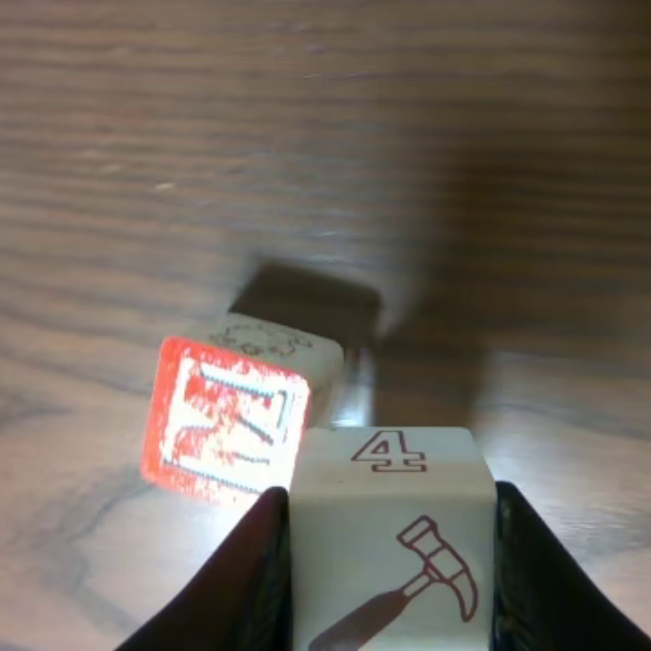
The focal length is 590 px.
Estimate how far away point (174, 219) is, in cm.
13.7
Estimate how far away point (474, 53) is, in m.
0.123
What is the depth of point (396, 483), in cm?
8.7
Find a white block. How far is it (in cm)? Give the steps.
Pixel: (393, 487)
Opposite edges: (292, 538), (492, 538)
Size in the image = 492 - 292 = 200 px
True size ≈ 2.9 cm
Distance = focal length · true size / size in the image = 590 · 2.9 / 200 = 8.6 cm
